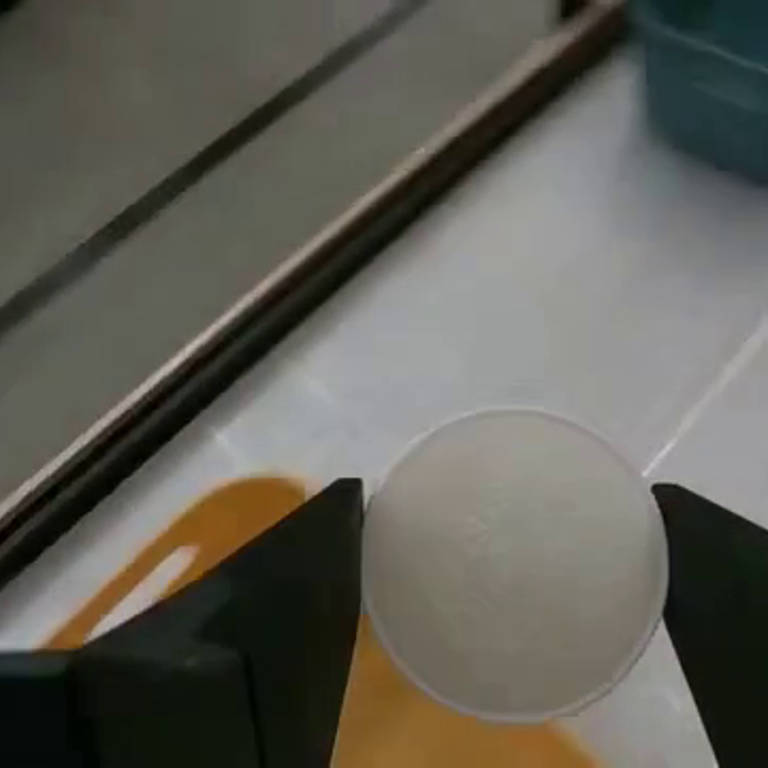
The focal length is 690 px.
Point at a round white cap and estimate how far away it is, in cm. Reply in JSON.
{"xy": [515, 551], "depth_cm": 10.5}
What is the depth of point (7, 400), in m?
1.392
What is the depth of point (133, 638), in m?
0.060
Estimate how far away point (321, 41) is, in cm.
181.3
